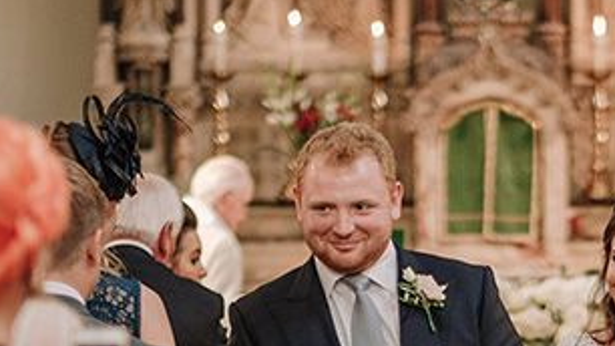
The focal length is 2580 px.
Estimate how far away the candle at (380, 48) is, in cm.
1410.2
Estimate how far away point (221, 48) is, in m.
14.184
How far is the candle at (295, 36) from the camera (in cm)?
1459.4
